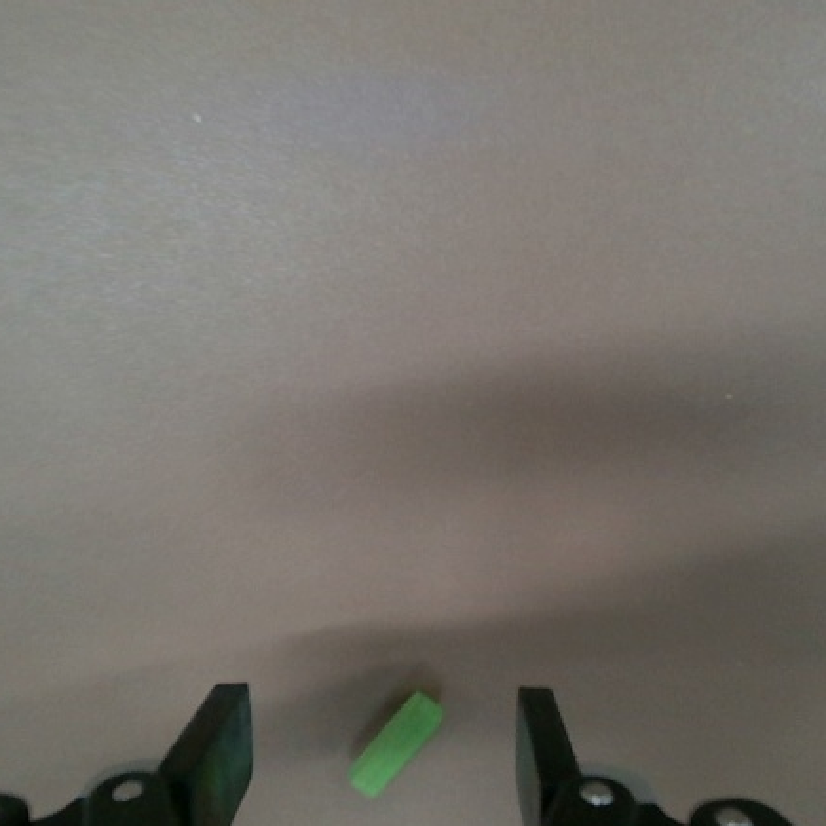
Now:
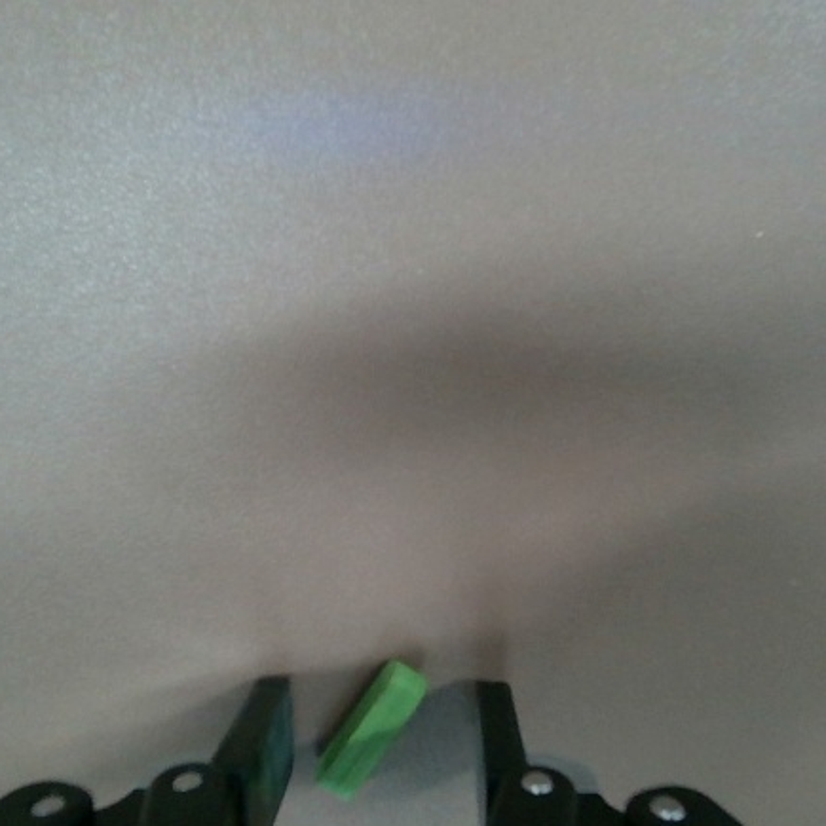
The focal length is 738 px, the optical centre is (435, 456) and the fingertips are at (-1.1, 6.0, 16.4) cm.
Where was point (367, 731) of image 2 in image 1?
[396, 737]
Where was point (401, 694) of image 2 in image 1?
[425, 706]
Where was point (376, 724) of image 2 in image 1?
[404, 731]
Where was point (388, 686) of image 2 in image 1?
[411, 699]
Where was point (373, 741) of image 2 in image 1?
[402, 746]
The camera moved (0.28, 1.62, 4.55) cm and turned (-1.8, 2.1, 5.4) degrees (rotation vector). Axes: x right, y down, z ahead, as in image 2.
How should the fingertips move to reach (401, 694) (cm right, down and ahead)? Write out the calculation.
In image 1: (425, 706)
Lens distortion: small
Corrected for the turn = (425, 706) rotated by (1.8, -2.1, -5.4) degrees = (420, 682)
Shift in x = 420 - 401 = 19 px
Pixels from centre = 420 - 435 = -15 px
Depth = (focal length * move right - pixels from centre * move ahead) / shift = (738 * 0.28 - (-15) * 4.55) / 19 = (206.64 - (-68.25)) / 19 = 274.89 / 19 = 14.5 cm
Right of the camera = (x - centre x) * depth / focal length = (401 - 435) * 14.5 / 738 = -0.7 cm
Down from the camera = (y - centre y) * depth / focal length = (694 - 456) * 14.5 / 738 = 4.7 cm
From the fingertips = (right, down, depth) - fingertips = (-0.7, 4.7, 14.5) - (-1.1, 6.0, 16.4) = (0.4, -1.3, -1.9) cm
If I closed now, would that point be between the fingertips? maybe
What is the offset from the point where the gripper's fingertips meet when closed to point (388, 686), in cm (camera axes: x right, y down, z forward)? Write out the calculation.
In image 1: (411, 699)
Lens distortion: small, but there's too little parallax to triangulate reliably
Estimated depth: about 15.2 cm
Right of the camera = (x - centre x) * depth / focal length = (388 - 435) * 15.2 / 738 = -1.0 cm
Down from the camera = (y - centre y) * depth / focal length = (686 - 456) * 15.2 / 738 = 4.7 cm
From the fingertips = (right, down, depth) - fingertips = (-1.0, 4.7, 15.2) - (-1.1, 6.0, 16.4) = (0.1, -1.3, -1.2) cm
If I closed now, would that point be between the fingertips? maybe
